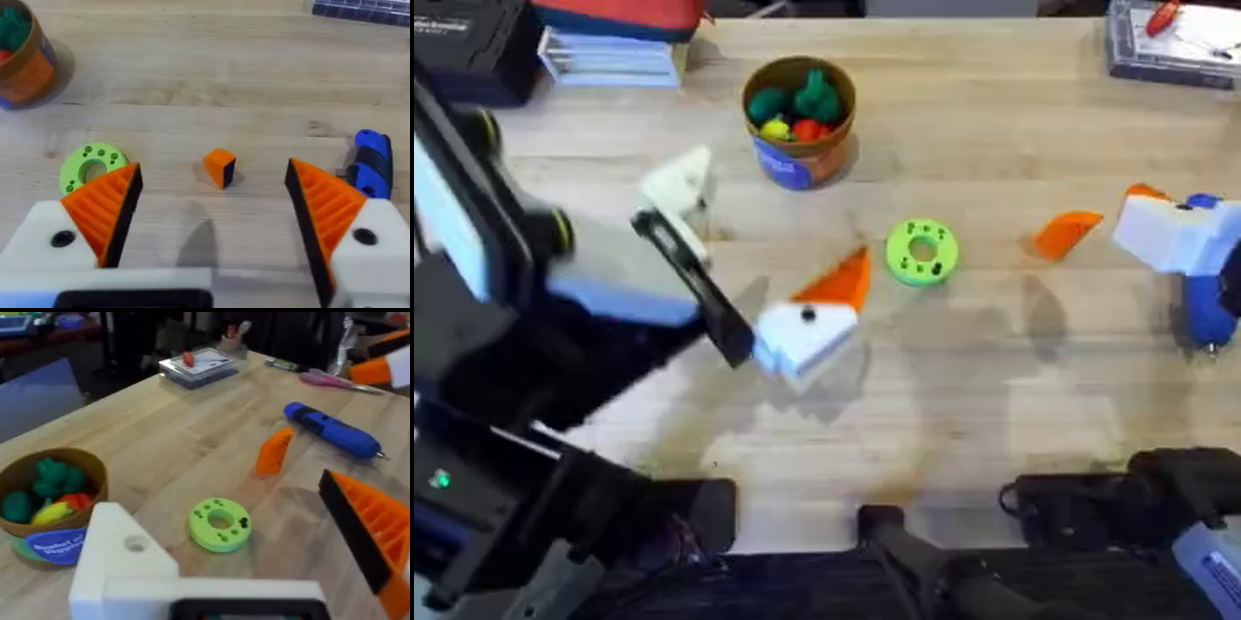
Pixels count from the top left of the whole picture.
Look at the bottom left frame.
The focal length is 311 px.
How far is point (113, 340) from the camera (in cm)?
292.6
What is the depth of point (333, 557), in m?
0.421
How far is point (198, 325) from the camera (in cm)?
249.0
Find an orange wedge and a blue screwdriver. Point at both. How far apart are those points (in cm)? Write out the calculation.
Orange wedge: at (273, 452), depth ≈ 51.7 cm
Blue screwdriver: at (332, 431), depth ≈ 60.7 cm
Difference across the image ≈ 15.0 cm
Depth difference = 60.7 - 51.7 = 9.0 cm
Straight-line distance = √(difference across the image² + depth difference²) = √(15.0² + 9.0²) = 17.5 cm
